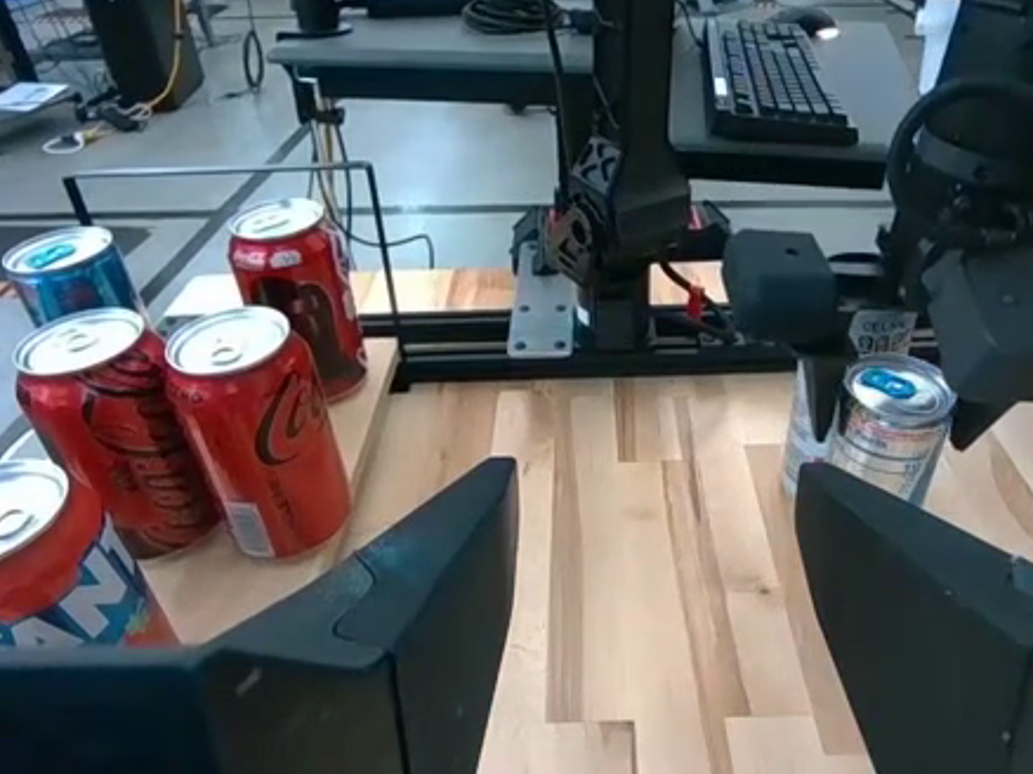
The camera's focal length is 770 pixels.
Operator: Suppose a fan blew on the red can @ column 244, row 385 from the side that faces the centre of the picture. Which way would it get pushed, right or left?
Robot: left
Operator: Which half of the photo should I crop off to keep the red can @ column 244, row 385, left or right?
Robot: right
